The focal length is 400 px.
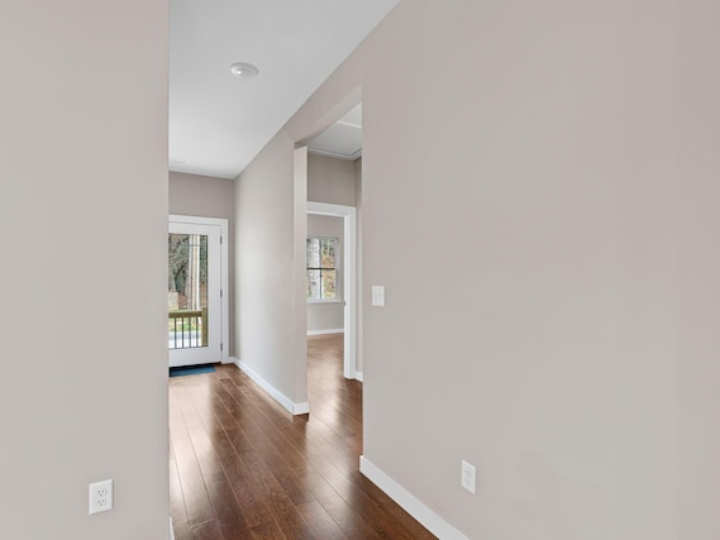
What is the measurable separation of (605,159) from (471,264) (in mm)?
642

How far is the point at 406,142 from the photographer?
6.94 feet

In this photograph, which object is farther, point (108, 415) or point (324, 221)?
point (324, 221)

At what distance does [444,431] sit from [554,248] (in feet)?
3.27

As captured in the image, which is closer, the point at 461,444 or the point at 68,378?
the point at 68,378

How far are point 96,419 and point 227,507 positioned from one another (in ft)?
3.23

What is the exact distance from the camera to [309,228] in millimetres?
8370

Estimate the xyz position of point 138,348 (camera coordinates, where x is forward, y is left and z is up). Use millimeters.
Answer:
(1589, 884, -313)

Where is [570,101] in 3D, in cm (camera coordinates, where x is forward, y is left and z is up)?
(132, -70, 56)

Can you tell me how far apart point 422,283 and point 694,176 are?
3.80 ft

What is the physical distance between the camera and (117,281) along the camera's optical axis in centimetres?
155

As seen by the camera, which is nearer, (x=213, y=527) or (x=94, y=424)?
(x=94, y=424)

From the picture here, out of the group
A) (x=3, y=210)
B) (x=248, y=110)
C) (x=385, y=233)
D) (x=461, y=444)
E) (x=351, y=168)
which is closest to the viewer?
(x=3, y=210)

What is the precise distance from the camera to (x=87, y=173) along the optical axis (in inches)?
59.1

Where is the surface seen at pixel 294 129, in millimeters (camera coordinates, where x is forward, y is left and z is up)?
(3523, 582, 1242)

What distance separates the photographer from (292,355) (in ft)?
12.1

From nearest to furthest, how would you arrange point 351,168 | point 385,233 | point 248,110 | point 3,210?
1. point 3,210
2. point 385,233
3. point 248,110
4. point 351,168

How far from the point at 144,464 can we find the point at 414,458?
4.10 ft

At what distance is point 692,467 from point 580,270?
1.94 feet

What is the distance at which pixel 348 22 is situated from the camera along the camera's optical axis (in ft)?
7.40

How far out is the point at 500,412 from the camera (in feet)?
5.19

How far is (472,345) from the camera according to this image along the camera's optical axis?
1704 mm

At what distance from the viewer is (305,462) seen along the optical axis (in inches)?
105
